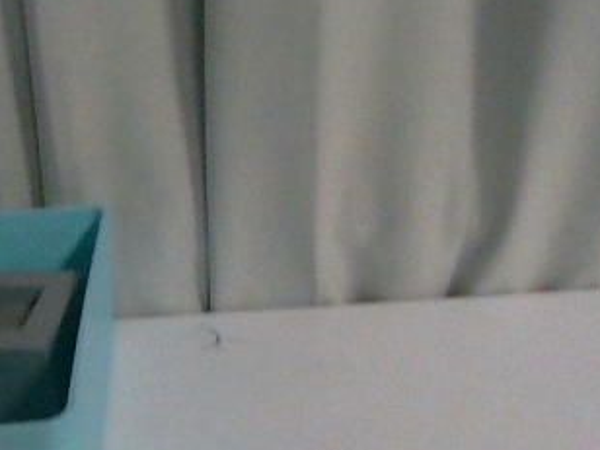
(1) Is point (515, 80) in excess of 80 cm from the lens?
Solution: no
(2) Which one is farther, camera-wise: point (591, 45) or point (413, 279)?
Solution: point (413, 279)
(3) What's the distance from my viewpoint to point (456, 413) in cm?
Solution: approx. 51.4 cm
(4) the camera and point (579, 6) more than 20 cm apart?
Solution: yes
